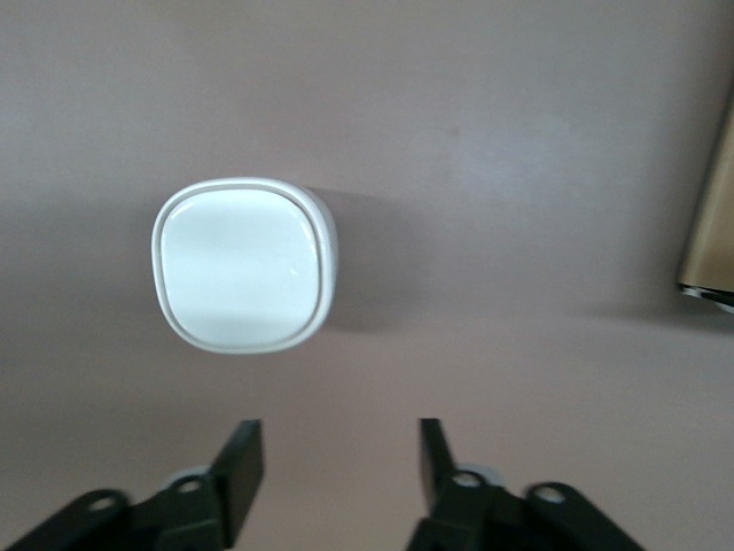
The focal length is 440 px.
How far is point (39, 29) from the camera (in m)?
0.406
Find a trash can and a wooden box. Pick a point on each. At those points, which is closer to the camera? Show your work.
Trash can: at (243, 264), depth ≈ 32.1 cm
Wooden box: at (713, 224), depth ≈ 42.3 cm
Compare the depths: 32.1 < 42.3
Answer: trash can
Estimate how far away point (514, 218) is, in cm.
44.3
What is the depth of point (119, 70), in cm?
41.4
